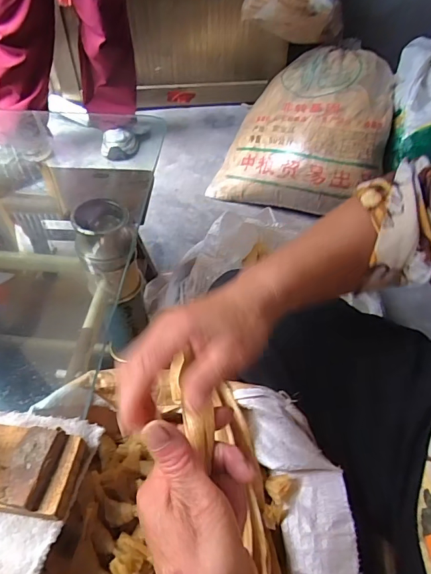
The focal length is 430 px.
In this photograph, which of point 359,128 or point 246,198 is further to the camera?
point 246,198

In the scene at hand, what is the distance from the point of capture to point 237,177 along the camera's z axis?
1243 millimetres

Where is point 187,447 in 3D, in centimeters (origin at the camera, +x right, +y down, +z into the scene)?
(-1.7, 9.5, 25.4)

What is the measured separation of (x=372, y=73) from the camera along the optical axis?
1.27m

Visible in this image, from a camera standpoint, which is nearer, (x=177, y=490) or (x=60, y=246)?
(x=177, y=490)

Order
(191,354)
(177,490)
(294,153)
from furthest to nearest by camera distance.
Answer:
(294,153), (191,354), (177,490)

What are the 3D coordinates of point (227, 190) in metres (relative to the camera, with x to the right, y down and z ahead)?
(0.034, -0.285, 1.269)

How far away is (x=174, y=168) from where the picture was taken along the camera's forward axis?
1.40 m

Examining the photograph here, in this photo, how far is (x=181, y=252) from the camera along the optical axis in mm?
1173

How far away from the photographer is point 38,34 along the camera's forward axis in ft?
3.88

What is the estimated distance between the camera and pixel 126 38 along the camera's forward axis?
127.0cm

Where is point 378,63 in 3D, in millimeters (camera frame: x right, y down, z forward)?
(503, -690, 1328)

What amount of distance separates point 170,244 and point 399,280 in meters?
0.84

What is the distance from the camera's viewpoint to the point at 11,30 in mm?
1133

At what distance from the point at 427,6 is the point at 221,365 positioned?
183.4 centimetres

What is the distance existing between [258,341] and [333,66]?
4.114 ft

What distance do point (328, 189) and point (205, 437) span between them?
0.98 metres

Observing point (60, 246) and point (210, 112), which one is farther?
point (210, 112)

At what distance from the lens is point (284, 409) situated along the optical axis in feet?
1.46

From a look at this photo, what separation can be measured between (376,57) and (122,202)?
1.07 m

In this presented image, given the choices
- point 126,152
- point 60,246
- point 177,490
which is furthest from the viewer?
point 126,152

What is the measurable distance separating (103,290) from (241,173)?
78.4 centimetres

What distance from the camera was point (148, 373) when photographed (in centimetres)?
28.3
